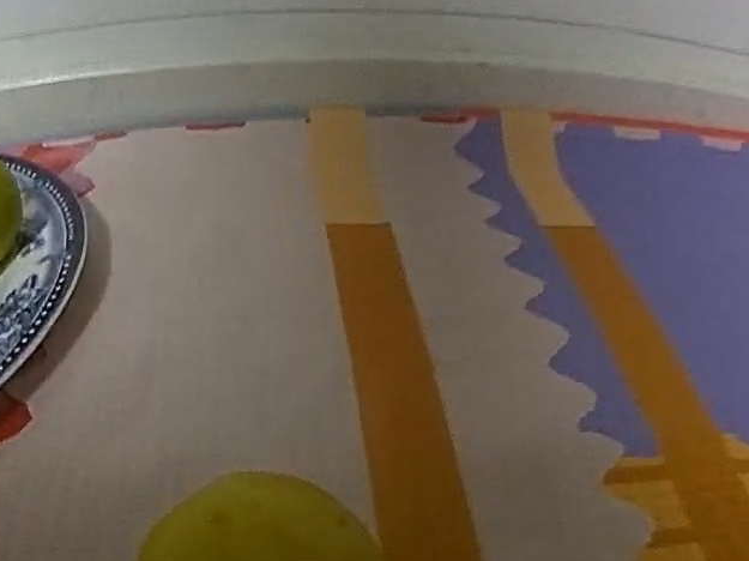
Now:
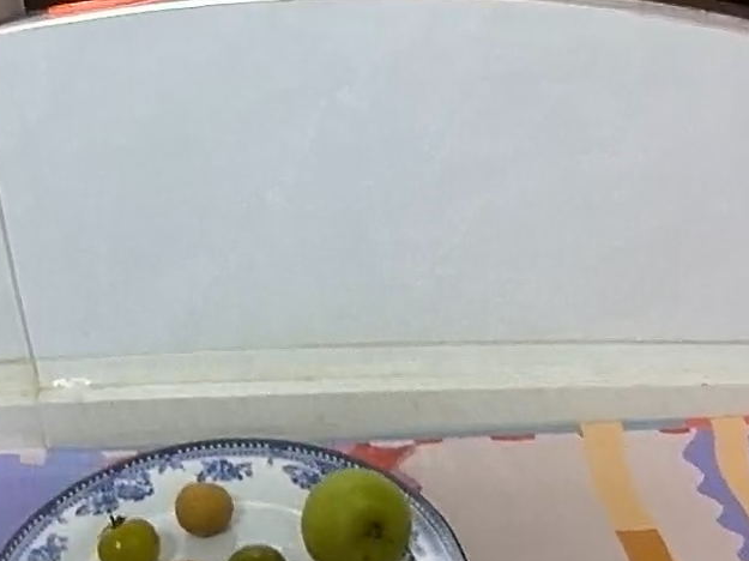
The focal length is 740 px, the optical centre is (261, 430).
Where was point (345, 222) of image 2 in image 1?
out of view
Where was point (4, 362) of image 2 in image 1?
out of view
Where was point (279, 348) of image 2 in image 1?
out of view
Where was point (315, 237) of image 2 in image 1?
out of view
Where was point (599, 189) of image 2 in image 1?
out of view
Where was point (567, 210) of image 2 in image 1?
out of view
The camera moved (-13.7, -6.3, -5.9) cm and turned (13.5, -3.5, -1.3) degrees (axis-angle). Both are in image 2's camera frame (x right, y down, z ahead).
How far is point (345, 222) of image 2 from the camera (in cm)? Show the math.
Same point in image 1: out of view, so can't triangulate
Depth by eye: about 35.5 cm
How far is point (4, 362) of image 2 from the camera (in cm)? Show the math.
Same point in image 1: out of view, so can't triangulate
Depth by eye: about 40.9 cm
